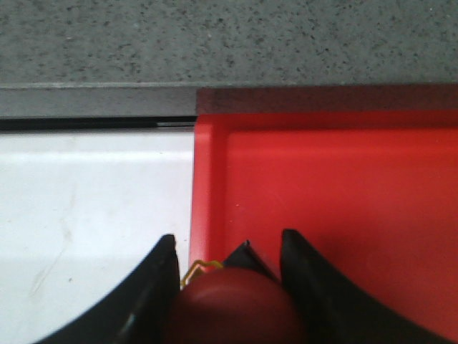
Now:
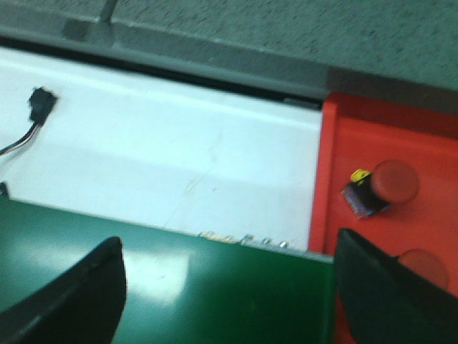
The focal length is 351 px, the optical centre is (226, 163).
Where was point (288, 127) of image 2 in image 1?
[166, 164]
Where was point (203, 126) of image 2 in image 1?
[49, 189]
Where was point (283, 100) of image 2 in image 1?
[155, 126]
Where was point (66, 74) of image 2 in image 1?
out of view
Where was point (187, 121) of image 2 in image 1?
[26, 187]
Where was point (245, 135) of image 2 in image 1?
[107, 189]
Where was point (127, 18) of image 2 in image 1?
out of view
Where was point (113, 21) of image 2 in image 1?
out of view
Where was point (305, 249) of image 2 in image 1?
hidden
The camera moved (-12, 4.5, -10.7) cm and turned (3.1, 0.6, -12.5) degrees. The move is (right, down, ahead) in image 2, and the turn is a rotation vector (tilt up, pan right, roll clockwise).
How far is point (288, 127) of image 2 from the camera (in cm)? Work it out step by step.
In image 1: (166, 164)
Lens distortion: small
Corrected for the turn = (166, 164) rotated by (-3.1, -0.6, 12.5) degrees = (161, 169)
Disparity in x = 161 - 288 = -127 px
Pixels from centre = 161 - 226 = -65 px
Depth = (focal length * move right - pixels from centre * move ahead) / disparity = (351 * (-12) - (-65) * (-10.7)) / (-127) = (-4212 - 695.5) / (-127) = -4907.5 / (-127) = 38.6 cm
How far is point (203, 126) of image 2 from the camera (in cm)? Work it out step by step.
In image 1: (49, 189)
Lens distortion: small
Corrected for the turn = (49, 189) rotated by (-3.1, -0.6, 12.5) degrees = (40, 168)
Disparity in x = 40 - 203 = -163 px
Pixels from centre = 40 - 226 = -186 px
Depth = (focal length * move right - pixels from centre * move ahead) / disparity = (351 * (-12) - (-186) * (-10.7)) / (-163) = (-4212 - 1990.2) / (-163) = -6202.2 / (-163) = 38.1 cm
